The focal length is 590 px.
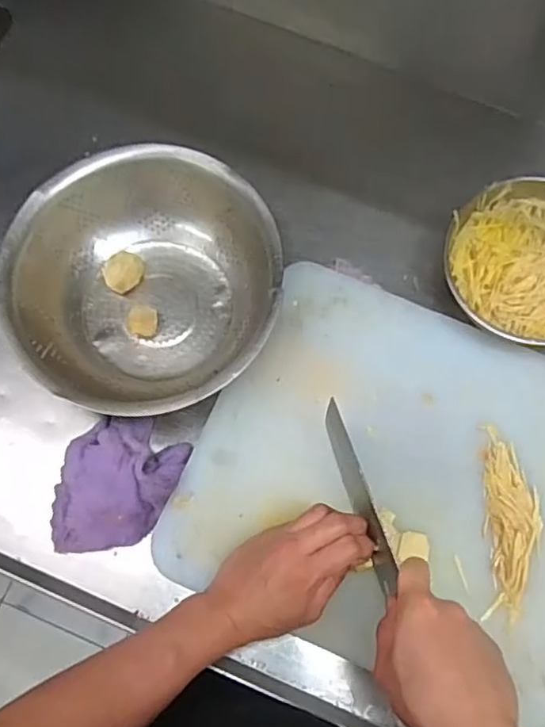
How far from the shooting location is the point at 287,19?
0.783 meters

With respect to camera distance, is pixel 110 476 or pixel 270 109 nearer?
pixel 110 476

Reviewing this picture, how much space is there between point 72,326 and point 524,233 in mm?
460

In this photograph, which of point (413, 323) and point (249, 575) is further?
point (413, 323)

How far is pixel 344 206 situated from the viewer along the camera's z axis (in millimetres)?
708

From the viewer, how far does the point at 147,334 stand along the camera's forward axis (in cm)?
62.8

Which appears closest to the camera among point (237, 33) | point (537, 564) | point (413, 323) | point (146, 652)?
point (146, 652)

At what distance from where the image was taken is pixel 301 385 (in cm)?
59.3

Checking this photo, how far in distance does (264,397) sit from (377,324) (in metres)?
0.135

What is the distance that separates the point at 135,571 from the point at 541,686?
384 millimetres

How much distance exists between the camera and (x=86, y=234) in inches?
25.55

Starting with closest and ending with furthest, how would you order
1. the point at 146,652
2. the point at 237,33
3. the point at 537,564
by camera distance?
the point at 146,652 → the point at 537,564 → the point at 237,33

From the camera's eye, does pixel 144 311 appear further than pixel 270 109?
No

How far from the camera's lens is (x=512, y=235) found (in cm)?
59.0

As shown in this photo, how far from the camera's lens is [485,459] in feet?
1.809

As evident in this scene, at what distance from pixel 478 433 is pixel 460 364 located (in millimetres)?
71

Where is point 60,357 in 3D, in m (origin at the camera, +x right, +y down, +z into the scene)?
(-0.201, -0.002, 0.584)

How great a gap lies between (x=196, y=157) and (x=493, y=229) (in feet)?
0.971

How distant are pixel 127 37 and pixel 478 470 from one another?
25.89 inches

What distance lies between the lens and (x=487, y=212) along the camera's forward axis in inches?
24.04

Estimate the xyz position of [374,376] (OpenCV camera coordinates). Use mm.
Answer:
(102, 15, 594)

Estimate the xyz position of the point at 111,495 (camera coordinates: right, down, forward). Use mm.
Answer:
(-145, 121, 532)

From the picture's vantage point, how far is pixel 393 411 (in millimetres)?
584
